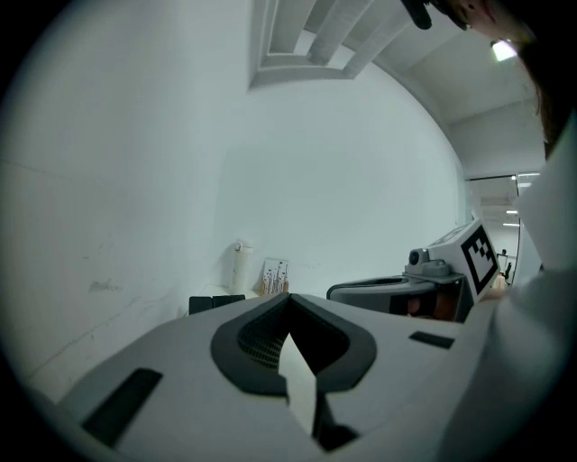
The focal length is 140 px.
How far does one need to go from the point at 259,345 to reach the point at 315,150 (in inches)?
23.74

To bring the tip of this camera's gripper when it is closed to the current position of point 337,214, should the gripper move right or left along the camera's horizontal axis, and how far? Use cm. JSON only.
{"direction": "right", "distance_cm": 19.1}

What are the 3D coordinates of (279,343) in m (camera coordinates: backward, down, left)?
(-0.085, 0.087, 0.008)

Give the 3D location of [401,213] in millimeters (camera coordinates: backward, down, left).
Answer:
(-617, -88, -615)

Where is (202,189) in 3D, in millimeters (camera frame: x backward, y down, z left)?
(-323, -107, 233)

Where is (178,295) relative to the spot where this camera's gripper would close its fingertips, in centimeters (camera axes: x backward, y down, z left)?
(-14.0, 10.2, 26.7)

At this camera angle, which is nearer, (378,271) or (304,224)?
(304,224)

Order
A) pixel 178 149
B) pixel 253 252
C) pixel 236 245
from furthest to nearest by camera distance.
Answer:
pixel 253 252 → pixel 236 245 → pixel 178 149

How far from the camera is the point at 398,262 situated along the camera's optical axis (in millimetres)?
630

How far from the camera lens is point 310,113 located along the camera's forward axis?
49.3 cm

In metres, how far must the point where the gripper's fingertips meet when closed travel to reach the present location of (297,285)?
0.45

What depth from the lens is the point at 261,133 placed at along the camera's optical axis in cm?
45.8

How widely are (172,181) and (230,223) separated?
0.28m

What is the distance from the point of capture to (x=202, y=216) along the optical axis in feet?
1.16

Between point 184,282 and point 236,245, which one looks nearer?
point 184,282

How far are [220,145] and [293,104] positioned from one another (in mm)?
388

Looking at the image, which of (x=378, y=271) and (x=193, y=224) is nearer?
(x=193, y=224)

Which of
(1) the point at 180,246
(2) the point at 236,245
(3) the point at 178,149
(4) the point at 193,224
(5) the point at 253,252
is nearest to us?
(3) the point at 178,149

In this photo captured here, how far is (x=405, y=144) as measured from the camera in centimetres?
62.2

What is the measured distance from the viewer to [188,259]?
300 millimetres

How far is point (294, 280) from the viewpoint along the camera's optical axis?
521mm

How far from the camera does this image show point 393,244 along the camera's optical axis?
612 mm

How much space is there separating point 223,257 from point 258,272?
14.1 centimetres

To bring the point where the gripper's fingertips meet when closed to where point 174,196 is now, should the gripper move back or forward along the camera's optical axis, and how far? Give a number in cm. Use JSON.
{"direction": "forward", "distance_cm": 9.5}

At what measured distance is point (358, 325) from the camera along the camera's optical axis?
5.7 centimetres

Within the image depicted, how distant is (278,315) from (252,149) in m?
0.53

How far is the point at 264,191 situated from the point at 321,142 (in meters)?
0.33
